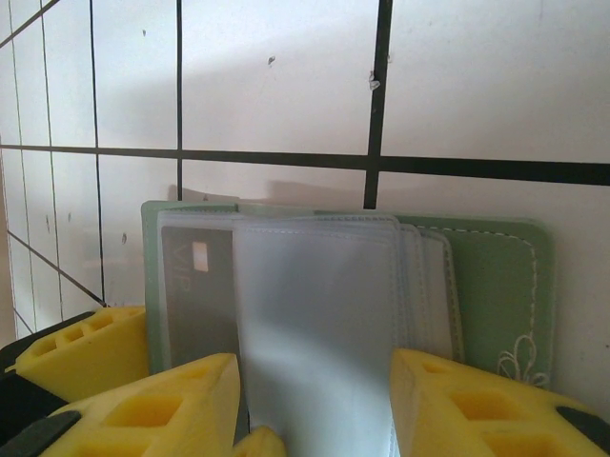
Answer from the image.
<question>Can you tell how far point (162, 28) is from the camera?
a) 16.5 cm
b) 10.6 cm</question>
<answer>a) 16.5 cm</answer>
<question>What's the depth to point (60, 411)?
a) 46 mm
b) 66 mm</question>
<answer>b) 66 mm</answer>
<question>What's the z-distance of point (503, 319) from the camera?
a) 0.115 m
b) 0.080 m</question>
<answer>b) 0.080 m</answer>
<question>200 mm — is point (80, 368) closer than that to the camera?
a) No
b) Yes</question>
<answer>b) Yes</answer>
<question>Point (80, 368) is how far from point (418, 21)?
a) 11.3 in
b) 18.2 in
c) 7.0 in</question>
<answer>c) 7.0 in</answer>
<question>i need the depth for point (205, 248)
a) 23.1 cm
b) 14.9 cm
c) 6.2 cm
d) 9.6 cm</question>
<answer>b) 14.9 cm</answer>
